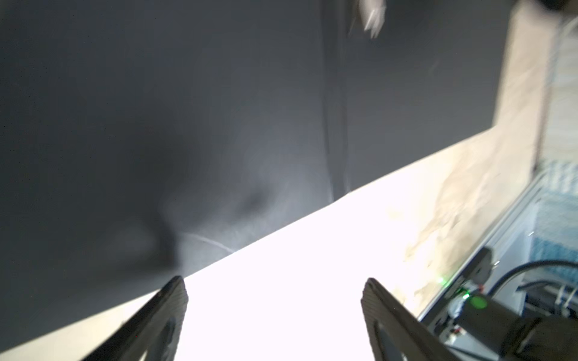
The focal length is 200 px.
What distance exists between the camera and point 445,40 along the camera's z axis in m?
0.176

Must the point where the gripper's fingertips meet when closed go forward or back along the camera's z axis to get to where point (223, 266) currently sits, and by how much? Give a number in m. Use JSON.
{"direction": "forward", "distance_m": 0.035}

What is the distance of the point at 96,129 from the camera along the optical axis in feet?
0.283

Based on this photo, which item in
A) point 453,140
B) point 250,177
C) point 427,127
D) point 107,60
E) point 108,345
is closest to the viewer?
point 108,345

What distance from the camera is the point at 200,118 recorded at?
10.3 cm

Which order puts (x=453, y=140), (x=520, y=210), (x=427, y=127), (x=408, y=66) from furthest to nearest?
(x=520, y=210) → (x=453, y=140) → (x=427, y=127) → (x=408, y=66)

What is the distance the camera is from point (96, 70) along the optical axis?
0.269ft

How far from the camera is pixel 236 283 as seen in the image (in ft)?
0.452

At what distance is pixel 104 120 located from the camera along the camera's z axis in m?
0.087

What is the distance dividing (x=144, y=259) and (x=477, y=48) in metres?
0.326

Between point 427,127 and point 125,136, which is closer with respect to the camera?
point 125,136

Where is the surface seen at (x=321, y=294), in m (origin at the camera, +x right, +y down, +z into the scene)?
(0.037, 0.102, 0.184)

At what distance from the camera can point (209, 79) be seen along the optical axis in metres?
0.100

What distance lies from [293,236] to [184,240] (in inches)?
2.90

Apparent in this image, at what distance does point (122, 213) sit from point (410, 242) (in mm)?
274

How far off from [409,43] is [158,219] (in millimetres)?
207

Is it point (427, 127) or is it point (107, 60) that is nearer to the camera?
point (107, 60)

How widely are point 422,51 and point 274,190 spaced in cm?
16.3

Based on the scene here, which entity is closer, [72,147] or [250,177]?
[72,147]

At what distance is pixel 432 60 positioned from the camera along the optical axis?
0.173 m

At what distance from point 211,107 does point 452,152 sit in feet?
0.864

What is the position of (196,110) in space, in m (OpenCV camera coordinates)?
(-0.042, -0.030, 0.101)

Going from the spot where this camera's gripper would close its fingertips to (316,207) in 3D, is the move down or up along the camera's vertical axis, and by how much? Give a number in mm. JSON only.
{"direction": "up", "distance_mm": 27}

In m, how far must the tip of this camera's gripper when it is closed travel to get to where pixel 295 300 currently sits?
0.091

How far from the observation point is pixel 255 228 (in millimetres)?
133

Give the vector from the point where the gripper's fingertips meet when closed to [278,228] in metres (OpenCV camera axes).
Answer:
(0.000, -0.015, 0.047)

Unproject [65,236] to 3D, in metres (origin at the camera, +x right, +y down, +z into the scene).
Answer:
(-0.095, 0.026, 0.090)
